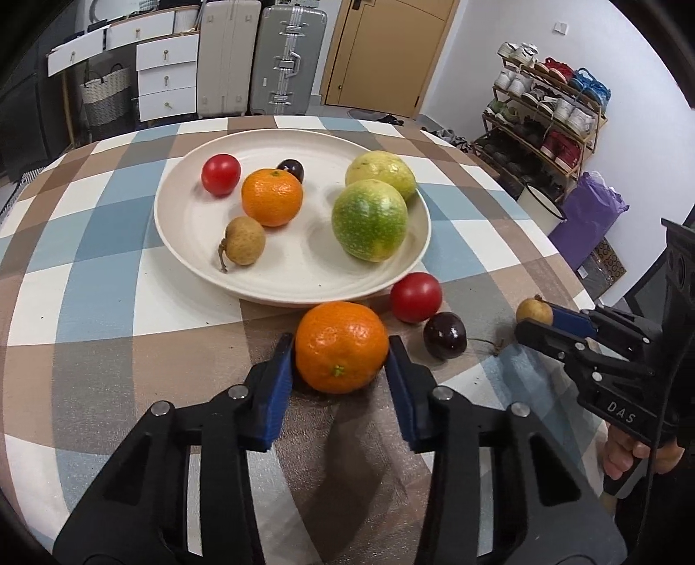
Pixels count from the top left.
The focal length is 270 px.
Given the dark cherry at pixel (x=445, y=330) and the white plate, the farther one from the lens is the white plate.
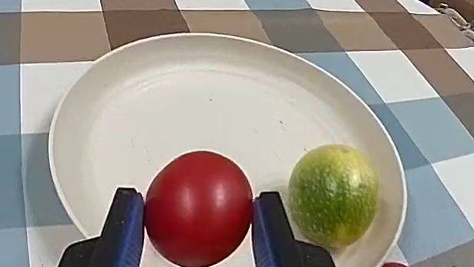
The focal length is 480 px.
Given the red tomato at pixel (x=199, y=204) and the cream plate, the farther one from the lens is the cream plate.
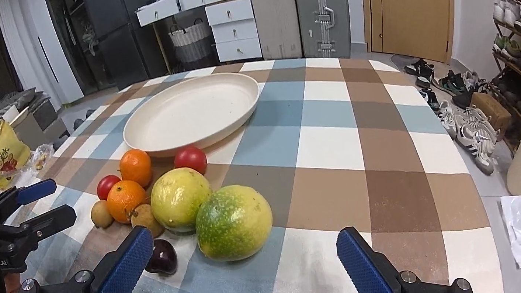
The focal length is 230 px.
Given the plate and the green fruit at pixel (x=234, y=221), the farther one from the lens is the plate.
